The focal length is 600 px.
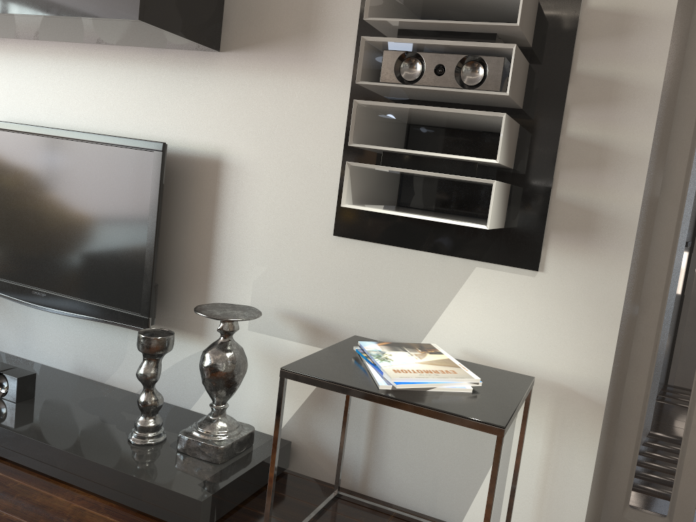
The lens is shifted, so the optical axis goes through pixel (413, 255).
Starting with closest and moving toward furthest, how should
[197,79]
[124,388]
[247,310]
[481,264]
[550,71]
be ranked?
[550,71] < [481,264] < [247,310] < [197,79] < [124,388]

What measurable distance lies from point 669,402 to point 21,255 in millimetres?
2489

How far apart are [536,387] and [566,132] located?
0.78 meters

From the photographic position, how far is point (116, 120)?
92.2 inches

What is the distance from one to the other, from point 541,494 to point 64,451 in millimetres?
1498

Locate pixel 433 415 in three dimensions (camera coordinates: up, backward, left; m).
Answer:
(-0.38, -1.42, -0.05)

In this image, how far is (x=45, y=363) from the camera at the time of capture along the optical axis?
8.39ft

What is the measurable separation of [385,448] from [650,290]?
3.40 ft

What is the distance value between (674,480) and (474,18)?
5.53 feet

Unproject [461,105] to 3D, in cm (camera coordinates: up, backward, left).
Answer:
(47, -185, -15)

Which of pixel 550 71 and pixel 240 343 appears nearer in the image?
pixel 550 71

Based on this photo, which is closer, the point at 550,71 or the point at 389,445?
the point at 550,71

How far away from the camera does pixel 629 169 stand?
5.62 ft

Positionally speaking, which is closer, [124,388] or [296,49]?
[296,49]

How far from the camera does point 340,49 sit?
6.55 ft

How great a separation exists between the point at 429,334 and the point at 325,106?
843 mm

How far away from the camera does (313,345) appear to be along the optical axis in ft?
6.89

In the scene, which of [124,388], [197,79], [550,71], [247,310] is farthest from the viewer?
[124,388]

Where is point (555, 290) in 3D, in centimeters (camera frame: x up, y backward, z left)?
(-11, -180, -43)

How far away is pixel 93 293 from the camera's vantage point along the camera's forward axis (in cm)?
225

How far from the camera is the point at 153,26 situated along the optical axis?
1.87 metres

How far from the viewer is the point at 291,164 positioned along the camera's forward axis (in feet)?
6.84

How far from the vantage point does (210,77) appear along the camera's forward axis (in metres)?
2.18
